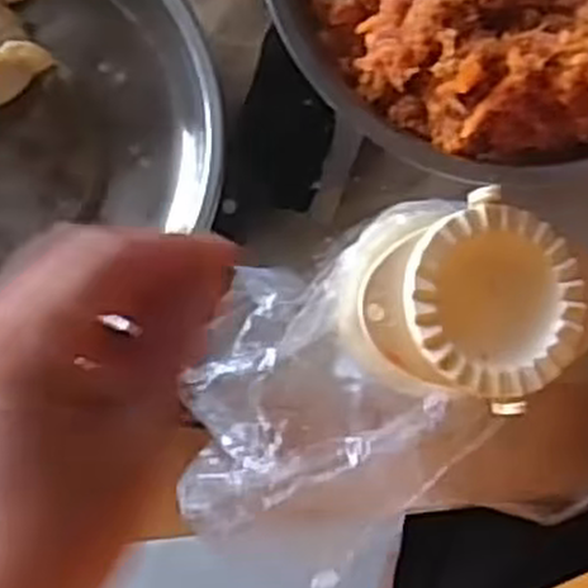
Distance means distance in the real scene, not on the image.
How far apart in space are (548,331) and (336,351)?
91mm

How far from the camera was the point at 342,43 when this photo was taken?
40.3 centimetres

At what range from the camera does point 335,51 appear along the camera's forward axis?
404mm

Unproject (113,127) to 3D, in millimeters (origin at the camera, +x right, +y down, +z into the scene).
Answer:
(-88, -82, 469)

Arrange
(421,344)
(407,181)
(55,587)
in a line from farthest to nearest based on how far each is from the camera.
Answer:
1. (407,181)
2. (421,344)
3. (55,587)

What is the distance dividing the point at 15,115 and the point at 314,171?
15.1cm

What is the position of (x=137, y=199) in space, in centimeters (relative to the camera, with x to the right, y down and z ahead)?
(-7.5, -4.6, 46.2)

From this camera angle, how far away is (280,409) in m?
0.388

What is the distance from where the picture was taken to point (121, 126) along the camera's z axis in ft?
1.536

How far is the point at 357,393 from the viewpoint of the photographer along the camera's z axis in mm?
403

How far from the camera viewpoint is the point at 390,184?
446 mm

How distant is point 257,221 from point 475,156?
0.116 metres

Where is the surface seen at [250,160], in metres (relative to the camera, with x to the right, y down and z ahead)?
(-0.021, -0.065, 0.455)

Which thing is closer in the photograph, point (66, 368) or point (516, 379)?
point (66, 368)

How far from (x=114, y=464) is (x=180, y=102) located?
0.749 feet

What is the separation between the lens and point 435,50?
1.228 feet

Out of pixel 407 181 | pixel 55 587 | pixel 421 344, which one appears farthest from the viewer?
pixel 407 181

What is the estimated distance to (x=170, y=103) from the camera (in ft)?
1.505

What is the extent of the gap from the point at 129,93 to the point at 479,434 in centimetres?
23.4

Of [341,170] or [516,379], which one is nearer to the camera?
[516,379]

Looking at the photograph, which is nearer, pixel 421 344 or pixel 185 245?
pixel 185 245

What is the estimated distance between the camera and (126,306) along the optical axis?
0.927ft

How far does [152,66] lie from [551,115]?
198mm
